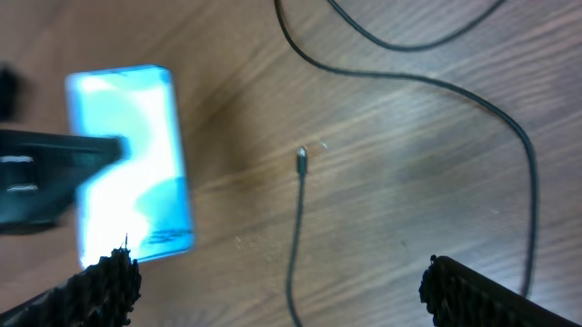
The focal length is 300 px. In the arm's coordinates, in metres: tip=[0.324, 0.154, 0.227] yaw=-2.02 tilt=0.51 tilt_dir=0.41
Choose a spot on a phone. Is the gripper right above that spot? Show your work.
Phone: pixel (132, 198)
Spot straight below the gripper: (376, 174)
Offset right in the picture ≈ -0.166 m
Offset up in the picture ≈ -0.009 m
Picture right, in the arm's axes = (cos(yaw), sin(yaw)) = (cos(-2.02), sin(-2.02)) = (-0.434, -0.901)
Picture up, in the arm's axes = (-sin(yaw), cos(yaw)) = (0.901, -0.434)
Move = offset right × picture right + offset up × picture up = -0.166 × (-0.434, -0.901) + (-0.009) × (0.901, -0.434) = (0.064, 0.153) m
Target = tip + move = (0.324, 0.154) + (0.064, 0.153) = (0.388, 0.307) m
Length of the move = √(0.064² + 0.153²) = 0.166 m
Lined up (within 0.02 m)? 0.166 ≥ 0.02, so no
